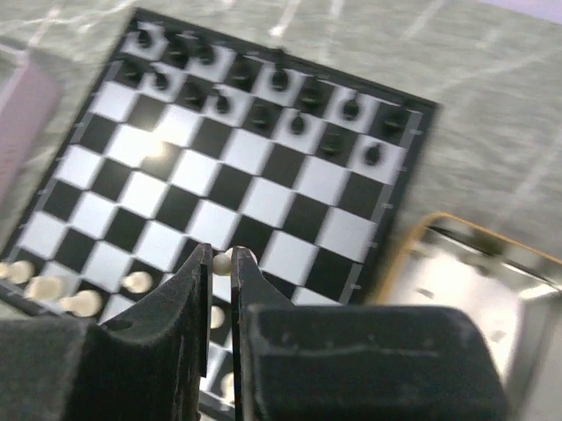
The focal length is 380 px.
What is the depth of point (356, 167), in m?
0.29
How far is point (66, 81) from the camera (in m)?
0.36
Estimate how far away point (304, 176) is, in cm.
29.6
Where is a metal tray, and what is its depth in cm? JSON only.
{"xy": [531, 300], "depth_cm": 27.0}
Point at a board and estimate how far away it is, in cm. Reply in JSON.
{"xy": [267, 170], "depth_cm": 30.1}
